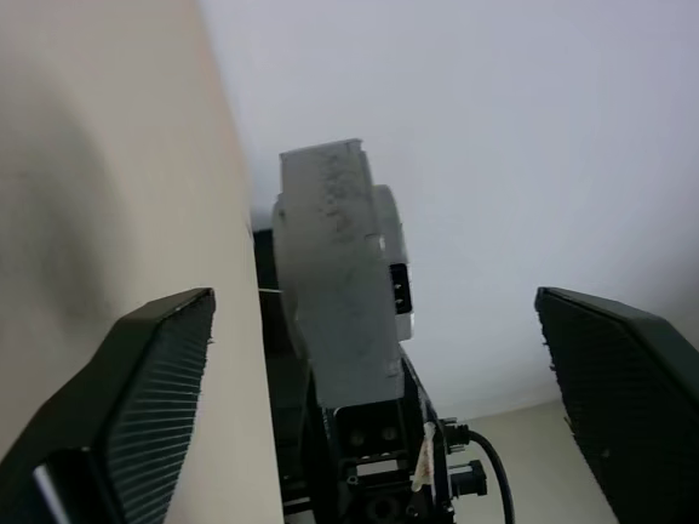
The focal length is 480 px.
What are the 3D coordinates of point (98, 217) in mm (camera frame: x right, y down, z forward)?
(-124, -22, 231)

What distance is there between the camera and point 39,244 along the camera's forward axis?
0.174 meters

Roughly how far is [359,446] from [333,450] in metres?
0.011

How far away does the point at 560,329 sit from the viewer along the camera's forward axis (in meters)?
0.095

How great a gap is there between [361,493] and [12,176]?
0.595 feet

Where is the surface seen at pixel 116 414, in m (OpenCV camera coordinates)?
(-0.030, 0.020, 0.060)

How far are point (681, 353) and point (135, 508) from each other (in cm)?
8.0

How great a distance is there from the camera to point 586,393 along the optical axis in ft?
0.280

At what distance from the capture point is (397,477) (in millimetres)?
200

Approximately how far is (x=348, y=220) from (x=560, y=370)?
5.4 centimetres

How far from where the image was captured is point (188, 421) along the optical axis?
86mm

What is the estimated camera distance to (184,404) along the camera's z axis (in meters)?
0.085

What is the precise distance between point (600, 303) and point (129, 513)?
0.083 meters

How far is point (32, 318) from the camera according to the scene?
0.161 m

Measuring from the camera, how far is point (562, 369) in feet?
0.312

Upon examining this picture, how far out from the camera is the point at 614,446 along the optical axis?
7.7 centimetres

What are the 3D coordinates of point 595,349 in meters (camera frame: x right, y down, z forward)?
(0.042, 0.015, 0.082)
